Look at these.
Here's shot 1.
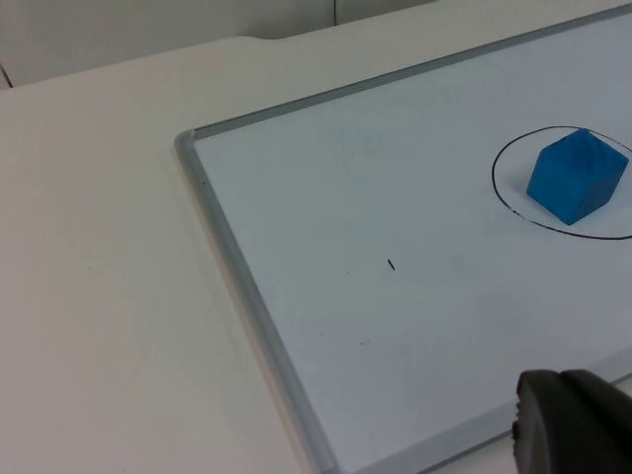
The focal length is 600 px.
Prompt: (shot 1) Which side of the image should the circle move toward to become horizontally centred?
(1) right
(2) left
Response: 2

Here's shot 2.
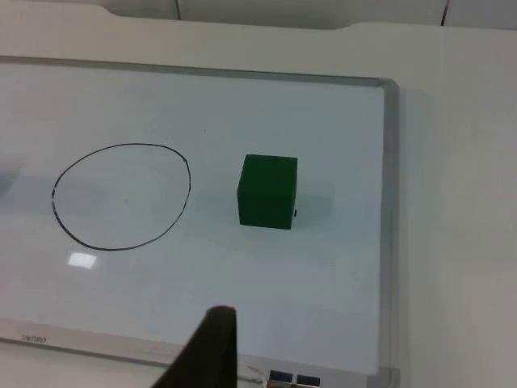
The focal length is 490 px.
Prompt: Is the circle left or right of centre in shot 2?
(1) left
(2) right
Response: 1

